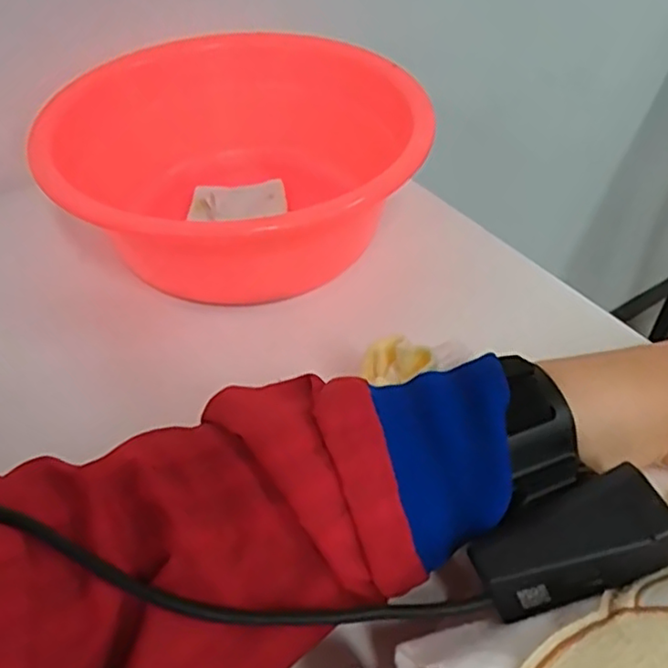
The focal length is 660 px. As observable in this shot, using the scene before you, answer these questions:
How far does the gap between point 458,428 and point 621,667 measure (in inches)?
3.59

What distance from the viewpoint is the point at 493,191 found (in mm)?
1029

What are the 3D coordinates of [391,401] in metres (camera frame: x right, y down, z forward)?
(0.023, 0.027, 0.267)

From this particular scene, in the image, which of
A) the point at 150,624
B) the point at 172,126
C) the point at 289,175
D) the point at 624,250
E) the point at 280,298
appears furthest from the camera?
the point at 624,250

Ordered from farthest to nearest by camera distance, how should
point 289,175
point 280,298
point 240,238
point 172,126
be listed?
point 289,175 → point 172,126 → point 280,298 → point 240,238

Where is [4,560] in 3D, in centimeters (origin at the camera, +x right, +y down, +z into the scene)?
(-10.4, 7.1, 20.7)

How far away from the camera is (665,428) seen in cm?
26.1

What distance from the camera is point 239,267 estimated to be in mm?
380

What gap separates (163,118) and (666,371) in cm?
39.6

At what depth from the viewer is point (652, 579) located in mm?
227

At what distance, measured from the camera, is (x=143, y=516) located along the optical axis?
0.24 metres

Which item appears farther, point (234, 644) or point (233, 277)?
point (233, 277)

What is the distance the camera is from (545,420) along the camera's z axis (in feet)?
0.82

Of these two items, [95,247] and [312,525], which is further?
[95,247]

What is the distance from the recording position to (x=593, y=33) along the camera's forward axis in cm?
91.7

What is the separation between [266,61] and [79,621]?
43.2cm

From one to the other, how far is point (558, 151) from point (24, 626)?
39.60 inches

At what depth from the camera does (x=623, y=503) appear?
0.765ft

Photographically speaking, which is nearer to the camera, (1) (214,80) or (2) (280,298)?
(2) (280,298)

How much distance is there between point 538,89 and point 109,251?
73.2 centimetres

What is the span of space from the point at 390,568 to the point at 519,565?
4.7 centimetres

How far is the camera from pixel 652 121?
41.35 inches

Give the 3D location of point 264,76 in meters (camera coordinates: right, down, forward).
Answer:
(-0.056, -0.205, 0.524)
